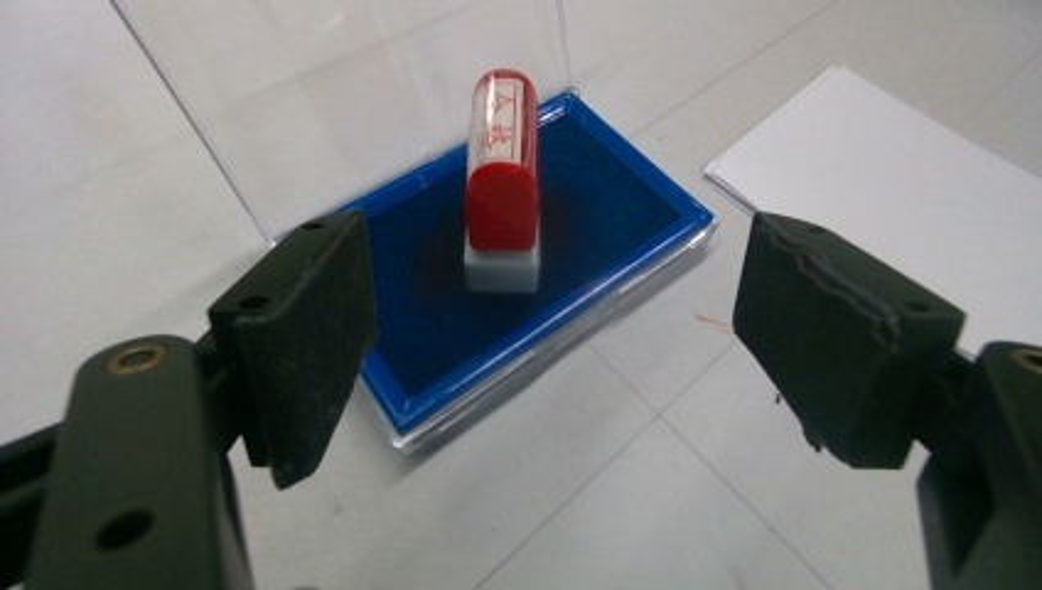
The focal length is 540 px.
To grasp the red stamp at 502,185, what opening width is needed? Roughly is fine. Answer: about 2 cm
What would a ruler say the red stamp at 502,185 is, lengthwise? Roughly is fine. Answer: about 7 cm
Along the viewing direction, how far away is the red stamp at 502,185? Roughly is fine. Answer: about 14 cm
